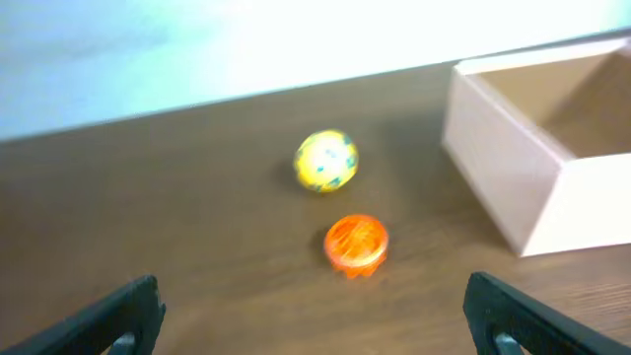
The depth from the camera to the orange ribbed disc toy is 27.6 centimeters.
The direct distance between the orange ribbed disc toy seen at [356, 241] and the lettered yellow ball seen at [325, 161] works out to 9.1 centimeters.
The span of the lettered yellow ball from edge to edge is 6.8 centimeters.
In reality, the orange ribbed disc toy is 5.4 centimeters wide.
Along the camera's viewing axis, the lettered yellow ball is 32.6 centimeters out.
